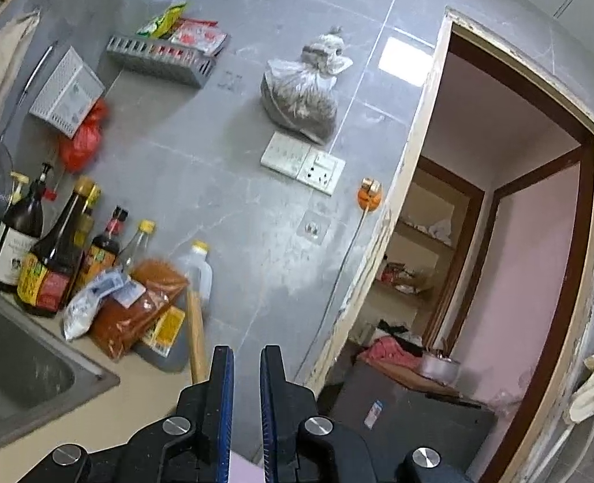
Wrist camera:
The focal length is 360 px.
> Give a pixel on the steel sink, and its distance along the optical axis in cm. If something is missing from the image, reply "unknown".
x=56, y=355, 42 cm
